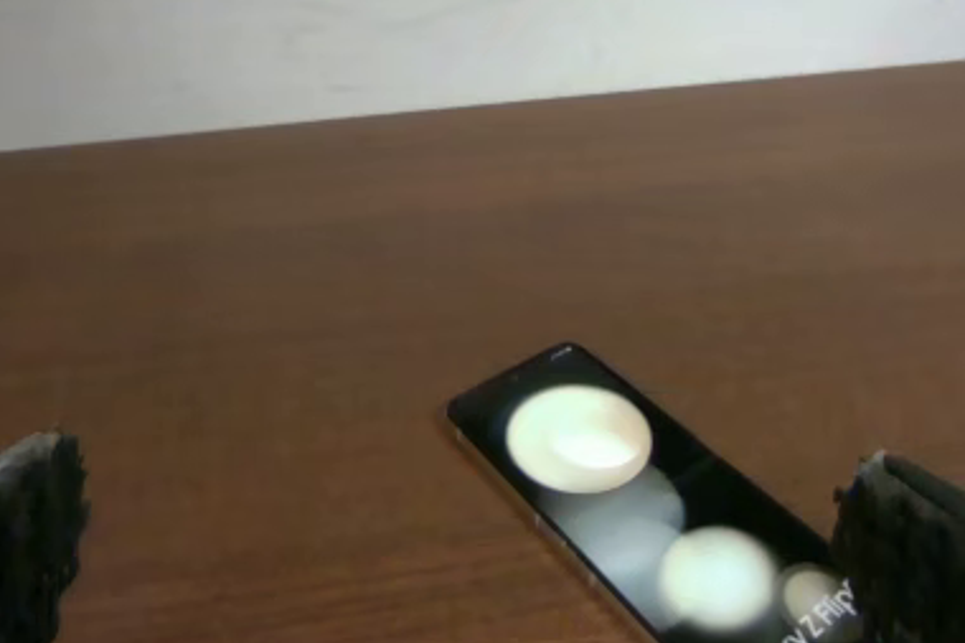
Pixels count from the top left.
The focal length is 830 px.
<question>How far sideways, vertically and forward or back is the phone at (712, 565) from the tool tip?
(a) 7.7 cm right / 15.3 cm up / 11.8 cm forward
(b) 7.7 cm left / 15.3 cm up / 11.8 cm forward
(c) 7.7 cm right / 15.3 cm down / 11.8 cm forward
(d) 7.7 cm left / 15.3 cm down / 11.8 cm forward</question>
<answer>c</answer>
